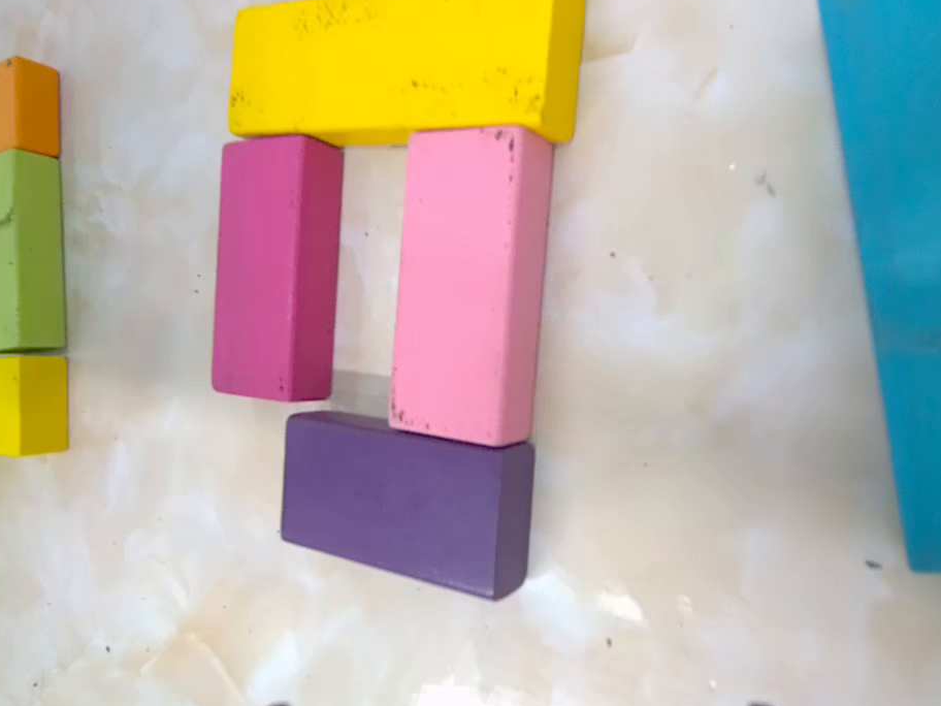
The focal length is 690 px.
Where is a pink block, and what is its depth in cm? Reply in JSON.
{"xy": [480, 174], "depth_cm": 14.2}
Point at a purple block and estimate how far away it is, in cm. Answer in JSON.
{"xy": [403, 502], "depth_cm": 15.0}
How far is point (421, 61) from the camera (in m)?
0.149
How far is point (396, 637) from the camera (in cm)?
17.0
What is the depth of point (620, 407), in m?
0.144
